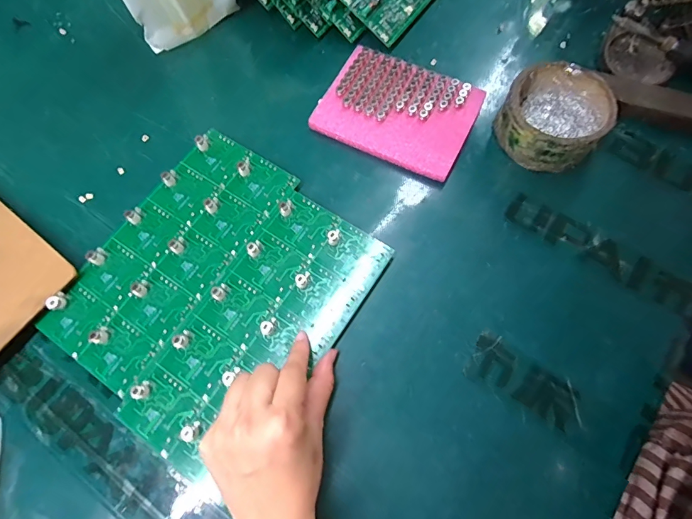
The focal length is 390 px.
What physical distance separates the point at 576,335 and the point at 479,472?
13.1 centimetres

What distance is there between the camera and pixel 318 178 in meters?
0.371

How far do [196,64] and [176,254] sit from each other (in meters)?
0.233

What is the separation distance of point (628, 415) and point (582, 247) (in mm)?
135

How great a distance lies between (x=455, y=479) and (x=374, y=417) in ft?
0.232

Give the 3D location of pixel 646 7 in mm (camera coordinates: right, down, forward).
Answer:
(298, -250, 392)

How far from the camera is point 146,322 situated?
0.322m

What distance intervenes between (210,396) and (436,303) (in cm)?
19.3

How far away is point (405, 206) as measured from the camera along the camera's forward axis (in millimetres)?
362

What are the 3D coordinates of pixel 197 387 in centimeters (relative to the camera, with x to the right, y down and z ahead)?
(-11.4, 9.8, 30.3)

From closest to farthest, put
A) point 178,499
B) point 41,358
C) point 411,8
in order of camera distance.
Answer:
point 178,499 → point 41,358 → point 411,8

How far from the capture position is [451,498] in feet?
0.922

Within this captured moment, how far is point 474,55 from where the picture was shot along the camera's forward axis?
42.1 centimetres

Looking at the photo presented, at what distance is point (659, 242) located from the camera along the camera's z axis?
34.4 cm

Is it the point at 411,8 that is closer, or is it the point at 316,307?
the point at 316,307

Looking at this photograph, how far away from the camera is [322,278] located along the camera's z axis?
0.331 meters

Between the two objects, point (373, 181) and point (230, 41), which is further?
point (230, 41)

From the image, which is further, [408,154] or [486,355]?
[408,154]

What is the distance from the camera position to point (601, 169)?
1.217 feet

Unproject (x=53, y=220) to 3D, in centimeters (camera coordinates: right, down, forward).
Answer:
(-26.9, -3.6, 36.2)

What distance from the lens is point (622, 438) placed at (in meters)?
0.292

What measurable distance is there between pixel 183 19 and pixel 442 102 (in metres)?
0.282

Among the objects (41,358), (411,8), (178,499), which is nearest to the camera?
(178,499)
